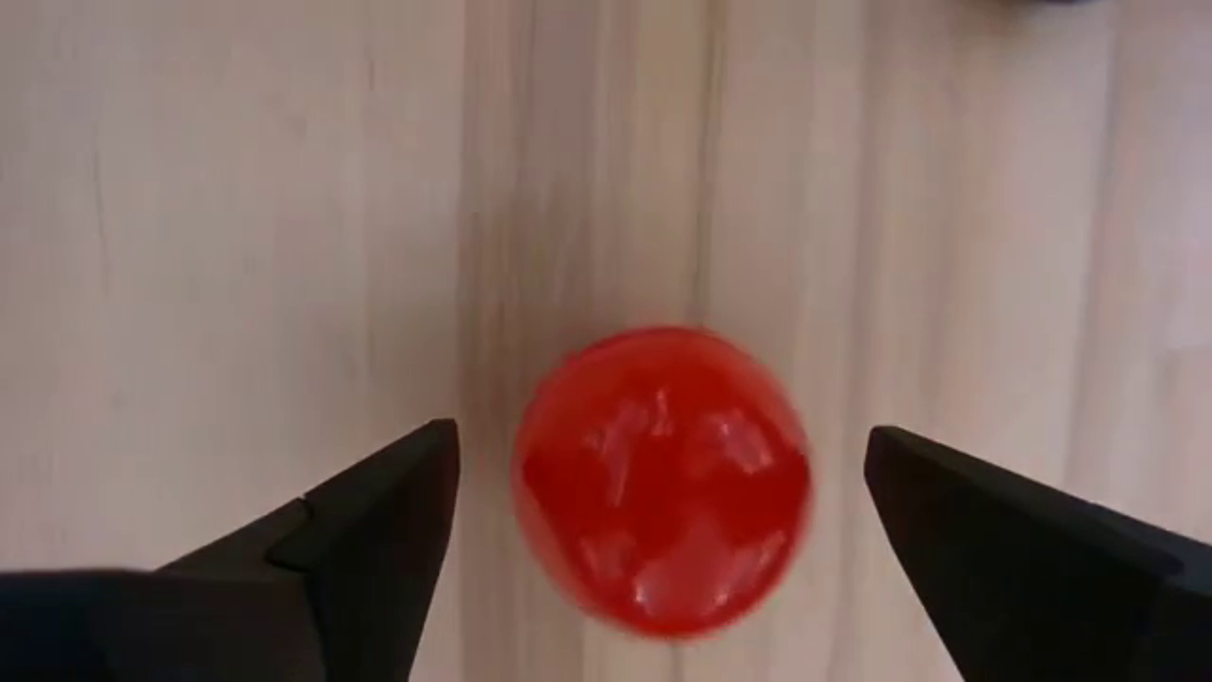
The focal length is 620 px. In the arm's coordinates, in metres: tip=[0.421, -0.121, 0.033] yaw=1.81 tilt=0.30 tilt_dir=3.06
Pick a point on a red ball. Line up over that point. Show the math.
Red ball: pixel (663, 480)
Where the gripper would land: (662, 452)
Gap right in the image ≈ -0.002 m
Gap up in the image ≈ -0.003 m
Image right, in the arm's axes = (cos(yaw), sin(yaw)) = (cos(1.81), sin(1.81)) = (-0.237, 0.972)
Image up, in the arm's axes = (-sin(yaw), cos(yaw)) = (-0.972, -0.237)
Move = gap right × image right + gap up × image up = -0.002 × (-0.237, 0.972) + (-0.003) × (-0.972, -0.237) = (0.003, -0.001) m
Target = tip + move = (0.421, -0.121) + (0.003, -0.001) = (0.424, -0.122) m
Length of the move = √(0.003² + (-0.001)²) = 0.003 m
Lined up before the move (within 0.02 m)? 0.003 < 0.02, so yes
